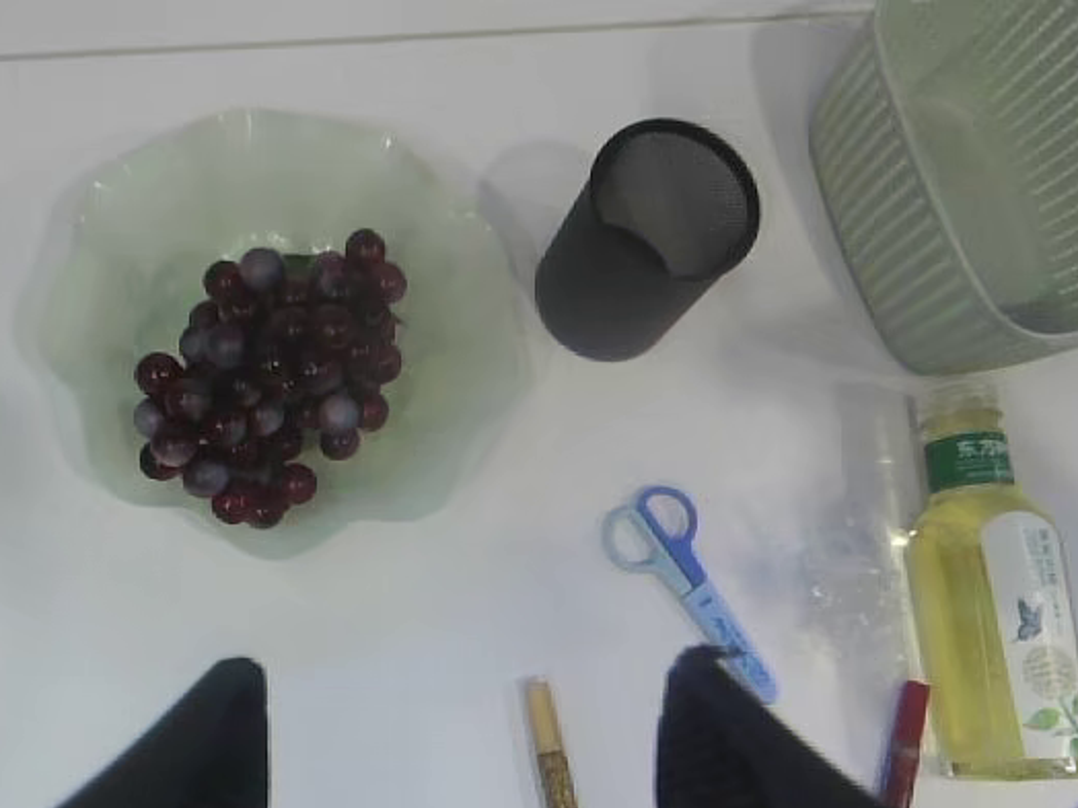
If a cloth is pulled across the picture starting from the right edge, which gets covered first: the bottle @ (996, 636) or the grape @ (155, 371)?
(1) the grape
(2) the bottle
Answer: 2
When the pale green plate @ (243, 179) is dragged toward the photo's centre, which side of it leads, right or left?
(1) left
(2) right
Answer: 2
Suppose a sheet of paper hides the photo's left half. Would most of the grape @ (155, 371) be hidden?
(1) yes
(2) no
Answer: 1
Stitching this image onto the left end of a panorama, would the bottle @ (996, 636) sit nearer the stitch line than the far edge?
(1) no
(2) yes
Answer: 2
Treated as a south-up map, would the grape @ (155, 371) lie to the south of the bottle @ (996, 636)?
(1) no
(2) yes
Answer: 2
